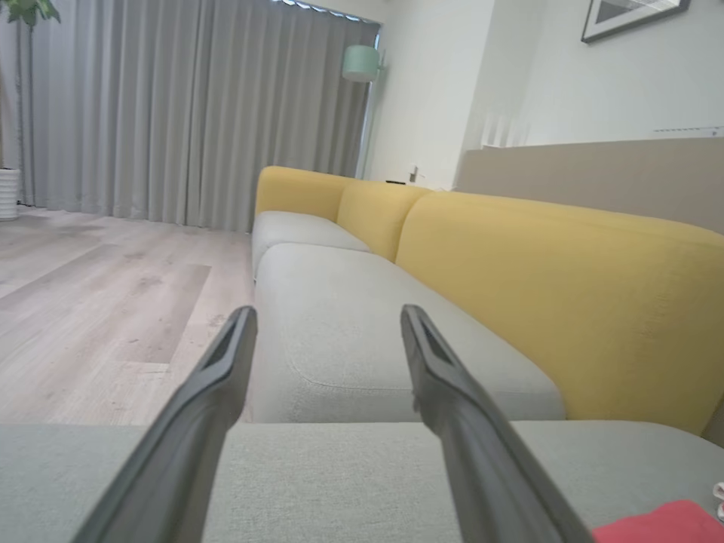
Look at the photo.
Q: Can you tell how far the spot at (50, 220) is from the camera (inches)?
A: 100.5in
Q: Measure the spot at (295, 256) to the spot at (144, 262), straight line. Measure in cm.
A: 128.0cm
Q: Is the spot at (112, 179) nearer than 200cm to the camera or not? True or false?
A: false
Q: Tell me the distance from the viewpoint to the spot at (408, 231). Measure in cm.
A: 163.5cm
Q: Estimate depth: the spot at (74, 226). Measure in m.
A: 2.524m
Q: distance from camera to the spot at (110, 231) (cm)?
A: 259.9cm
